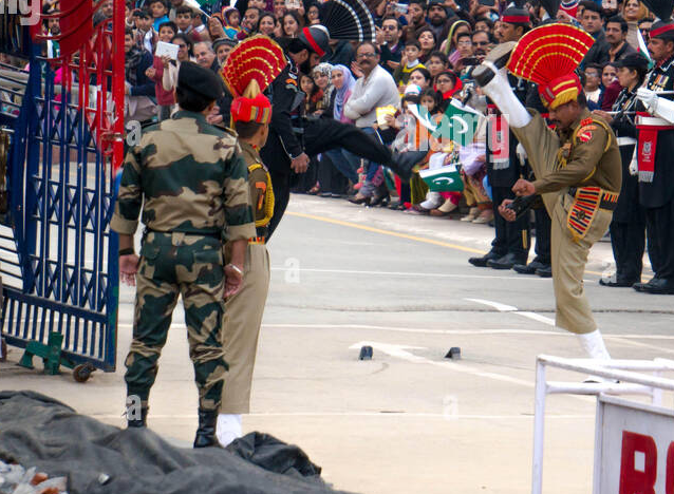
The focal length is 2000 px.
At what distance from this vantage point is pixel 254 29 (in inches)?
895

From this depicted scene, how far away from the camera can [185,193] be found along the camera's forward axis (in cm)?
966

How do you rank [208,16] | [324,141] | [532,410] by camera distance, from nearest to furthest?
[532,410]
[324,141]
[208,16]

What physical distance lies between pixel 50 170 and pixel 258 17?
11.0 metres

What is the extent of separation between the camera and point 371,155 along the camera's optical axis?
16.5 meters

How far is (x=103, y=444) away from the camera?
8.99 metres

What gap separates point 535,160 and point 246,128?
2.82 metres

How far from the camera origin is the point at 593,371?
7.27 m

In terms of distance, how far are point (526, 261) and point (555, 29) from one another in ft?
20.0

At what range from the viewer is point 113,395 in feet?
38.2

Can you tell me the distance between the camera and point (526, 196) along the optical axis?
507 inches

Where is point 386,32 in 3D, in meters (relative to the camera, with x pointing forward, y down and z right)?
(23.25, -2.50, 0.57)

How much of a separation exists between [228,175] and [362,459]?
155 cm

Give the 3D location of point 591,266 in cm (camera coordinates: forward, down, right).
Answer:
(1903, 19, 242)

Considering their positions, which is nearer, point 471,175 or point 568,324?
point 568,324

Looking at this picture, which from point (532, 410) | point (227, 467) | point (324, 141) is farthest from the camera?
point (324, 141)

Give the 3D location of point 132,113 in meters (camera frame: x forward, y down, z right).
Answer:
(24.72, -1.64, -2.51)

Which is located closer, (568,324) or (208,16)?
(568,324)

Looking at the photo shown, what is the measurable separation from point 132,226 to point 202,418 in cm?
100

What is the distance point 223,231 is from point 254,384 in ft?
7.70

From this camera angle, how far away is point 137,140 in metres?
10.0

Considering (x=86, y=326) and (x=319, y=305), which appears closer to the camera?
(x=86, y=326)

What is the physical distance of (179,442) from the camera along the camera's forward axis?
398 inches
